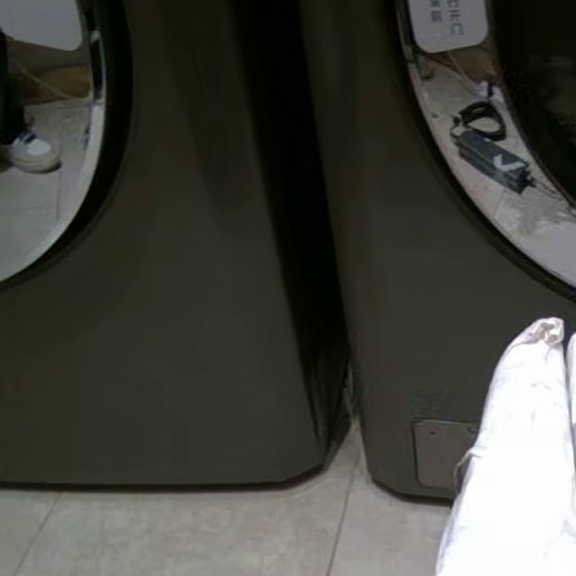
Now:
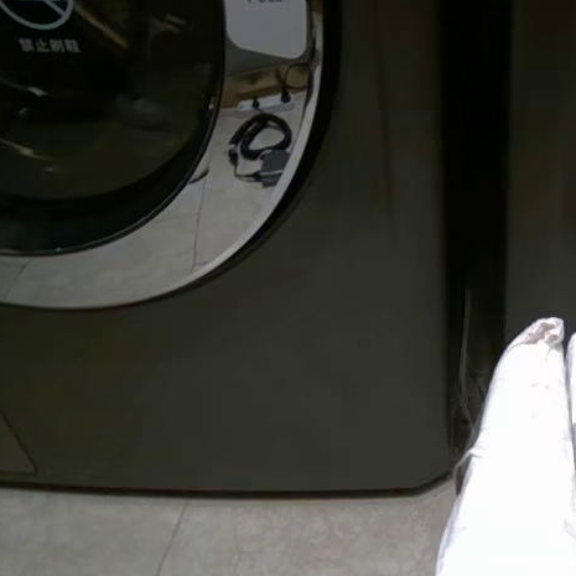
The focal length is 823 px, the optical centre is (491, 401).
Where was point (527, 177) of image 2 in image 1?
[338, 169]
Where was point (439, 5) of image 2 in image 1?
out of view
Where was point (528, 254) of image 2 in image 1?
[352, 246]
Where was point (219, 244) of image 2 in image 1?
[34, 235]
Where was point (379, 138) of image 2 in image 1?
[184, 128]
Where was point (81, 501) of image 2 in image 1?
out of view
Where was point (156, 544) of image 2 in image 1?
[21, 537]
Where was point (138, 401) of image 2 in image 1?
out of view
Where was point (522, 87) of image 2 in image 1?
[318, 77]
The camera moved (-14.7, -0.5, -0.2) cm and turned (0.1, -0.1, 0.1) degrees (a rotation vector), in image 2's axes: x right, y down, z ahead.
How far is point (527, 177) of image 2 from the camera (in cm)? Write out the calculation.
Same point in image 1: (338, 169)
Lens distortion: small
Corrected for the turn = (338, 169) rotated by (-0.1, 0.1, -0.1) degrees = (339, 171)
Disparity in x = 339 - 527 = -188 px
Pixels from centre = 339 - 491 = -152 px
Depth = (focal length × move right - pixels from centre × move ahead) / disparity = (823 × (-14.7) - (-152) × (-0.2)) / (-188) = (-12098.1 - 30.4) / (-188) = -12128.5 / (-188) = 64.5 cm
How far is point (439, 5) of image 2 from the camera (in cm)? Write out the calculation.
Same point in image 1: out of view, so can't triangulate
Estimated depth ≈ 57.0 cm
